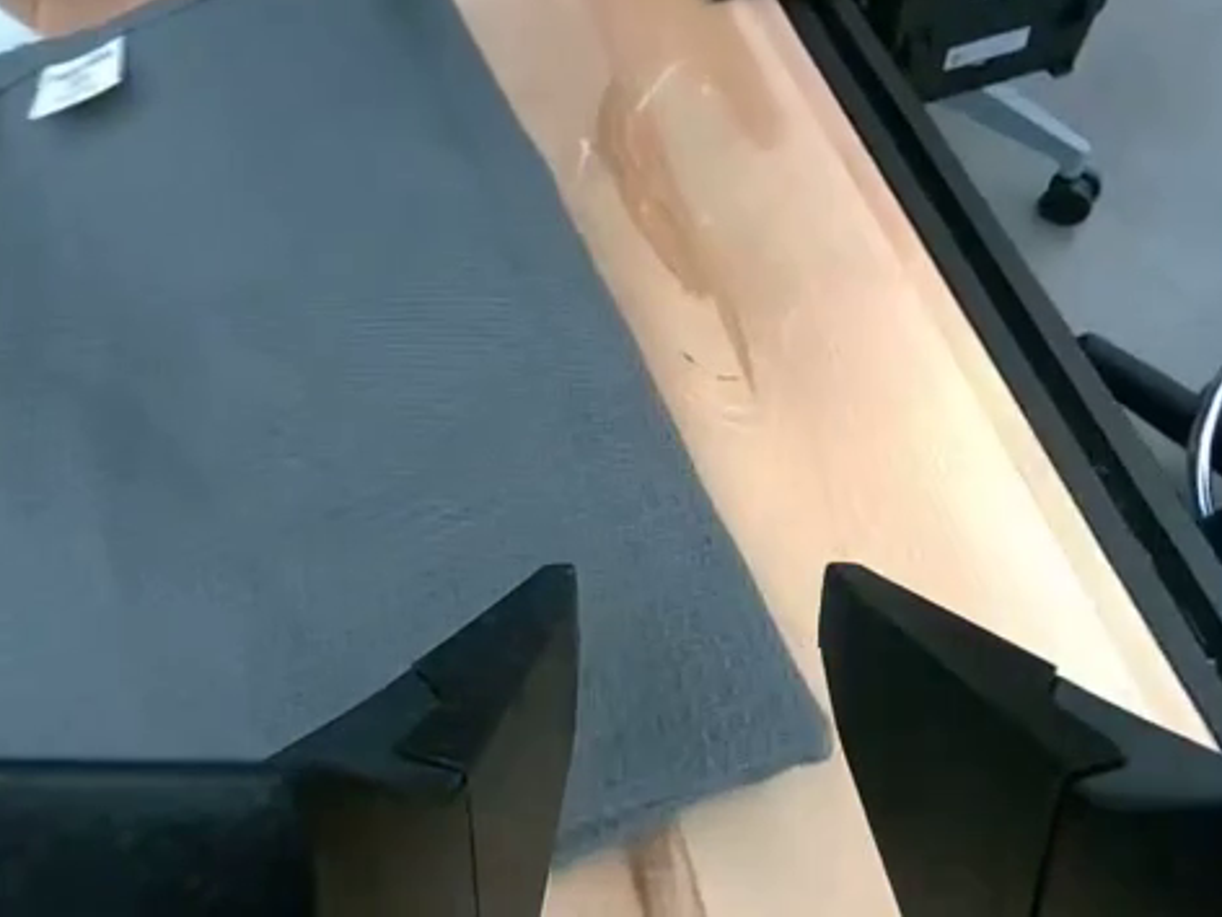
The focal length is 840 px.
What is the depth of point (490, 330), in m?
0.189
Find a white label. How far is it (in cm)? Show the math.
Location: (78, 81)
Opposite edges: (35, 98), (123, 60)
Apparent span = √((123 - 35)² + (98 - 60)²) = 96 px
Physical span ≈ 2.7 cm
Distance from the camera = focal length × physical span / apparent span = 840 × 2.7 / 96 = 23.6 cm
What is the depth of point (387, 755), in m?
0.060
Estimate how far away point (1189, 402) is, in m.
0.872
